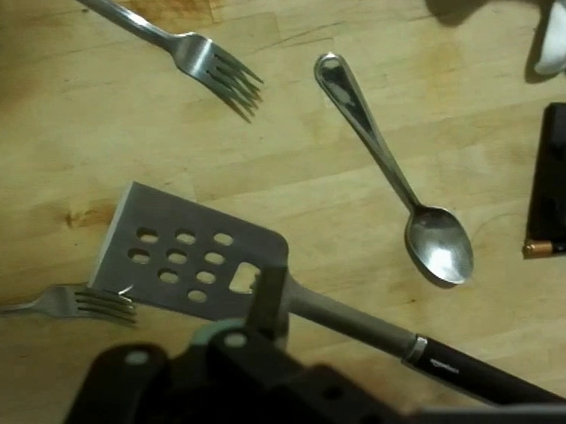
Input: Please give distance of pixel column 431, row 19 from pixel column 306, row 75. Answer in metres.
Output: around 0.093 metres
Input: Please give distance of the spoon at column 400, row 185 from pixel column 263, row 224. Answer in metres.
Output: around 0.106 metres
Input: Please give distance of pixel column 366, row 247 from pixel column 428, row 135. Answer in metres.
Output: around 0.096 metres
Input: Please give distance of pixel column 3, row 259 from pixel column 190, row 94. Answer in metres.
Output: around 0.186 metres
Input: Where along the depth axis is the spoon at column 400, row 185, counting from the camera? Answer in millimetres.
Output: around 396 millimetres
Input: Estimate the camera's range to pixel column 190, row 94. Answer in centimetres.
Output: around 38.5 centimetres
